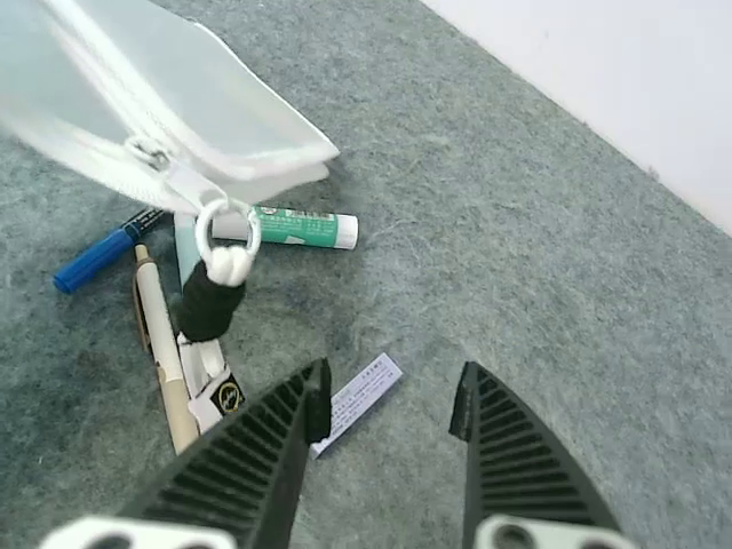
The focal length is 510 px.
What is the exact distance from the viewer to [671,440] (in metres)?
0.309

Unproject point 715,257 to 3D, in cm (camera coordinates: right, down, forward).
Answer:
(25.5, -1.4, 38.9)

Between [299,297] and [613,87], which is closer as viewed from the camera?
[299,297]

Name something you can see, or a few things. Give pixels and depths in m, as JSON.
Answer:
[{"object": "slip", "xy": [357, 395], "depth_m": 0.269}]

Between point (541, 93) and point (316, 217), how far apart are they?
255 mm

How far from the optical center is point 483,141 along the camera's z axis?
394 mm

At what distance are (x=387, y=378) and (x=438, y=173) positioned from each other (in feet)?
0.524

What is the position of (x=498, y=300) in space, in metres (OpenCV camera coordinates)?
(0.077, 0.015, 0.326)

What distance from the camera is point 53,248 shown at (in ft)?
0.893

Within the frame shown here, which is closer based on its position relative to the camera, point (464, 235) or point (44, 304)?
point (44, 304)

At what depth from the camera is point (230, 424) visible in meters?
0.099

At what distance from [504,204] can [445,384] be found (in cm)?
14.6

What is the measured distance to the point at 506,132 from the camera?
40.5cm

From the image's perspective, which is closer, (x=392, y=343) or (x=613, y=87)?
(x=392, y=343)

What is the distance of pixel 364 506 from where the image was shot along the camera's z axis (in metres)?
0.249

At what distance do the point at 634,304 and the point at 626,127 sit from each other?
16.1 cm

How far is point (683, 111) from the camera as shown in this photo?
1.274 feet

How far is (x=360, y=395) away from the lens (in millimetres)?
270
